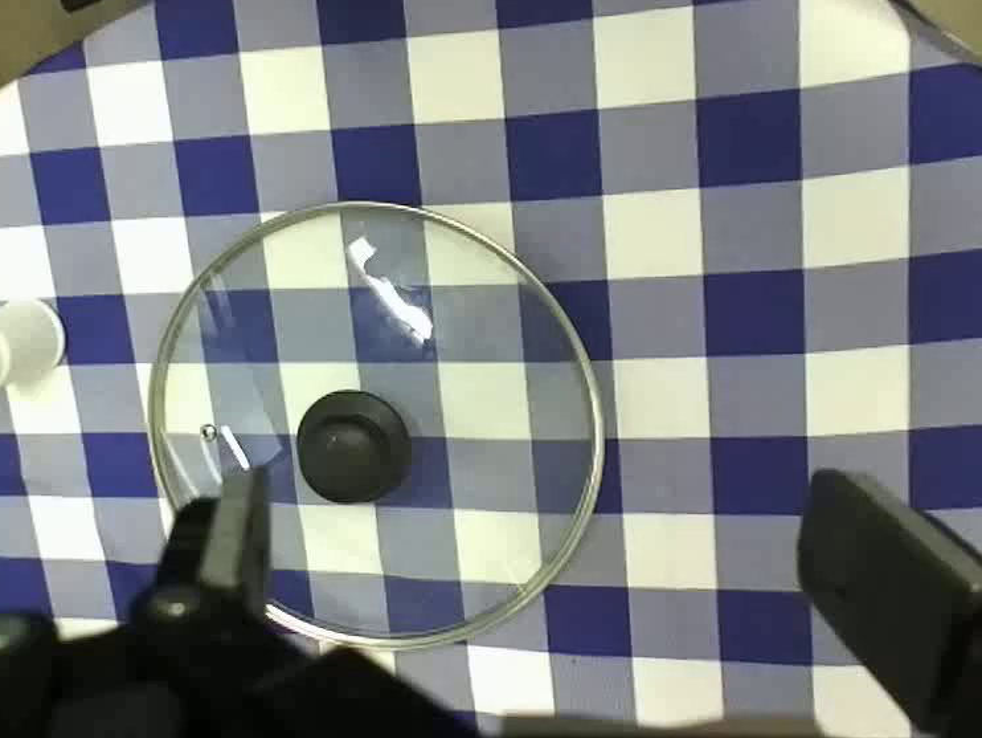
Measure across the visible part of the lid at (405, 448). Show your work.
True size ≈ 24.7 cm
Edges: (229, 247), (534, 596)
Apparent size = √((534 − 229)² + (596 − 247)²) = 463 px
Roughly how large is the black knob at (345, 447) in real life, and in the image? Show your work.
True size ≈ 5.6 cm
Edges: (297, 447), (410, 447)
Apparent size = 410 − 297 = 113 px
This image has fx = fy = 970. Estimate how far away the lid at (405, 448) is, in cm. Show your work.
Depth = focal length × true size ÷ apparent size = 970 × 24.7 ÷ 463 = 51.7 cm
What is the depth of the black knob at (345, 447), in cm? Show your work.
Depth = focal length × true size ÷ apparent size = 970 × 5.6 ÷ 113 = 48.1 cm
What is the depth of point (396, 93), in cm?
47.5
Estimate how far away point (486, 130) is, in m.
0.469
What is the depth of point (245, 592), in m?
0.123
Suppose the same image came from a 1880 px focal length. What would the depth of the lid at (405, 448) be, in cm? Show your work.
Depth = focal length × true size ÷ apparent size = 1880 × 24.7 ÷ 463 = 100.3 cm
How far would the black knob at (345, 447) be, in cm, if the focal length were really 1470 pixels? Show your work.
Depth = focal length × true size ÷ apparent size = 1470 × 5.6 ÷ 113 = 72.8 cm
